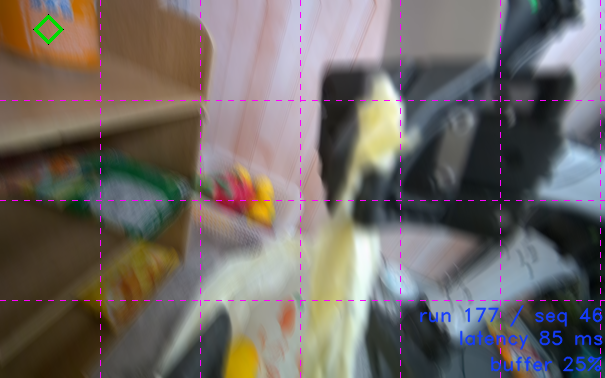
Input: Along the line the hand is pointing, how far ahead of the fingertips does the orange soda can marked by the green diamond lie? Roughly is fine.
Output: 15 centimetres
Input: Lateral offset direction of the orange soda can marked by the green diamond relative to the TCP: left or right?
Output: left
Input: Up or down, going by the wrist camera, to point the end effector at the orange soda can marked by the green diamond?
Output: up
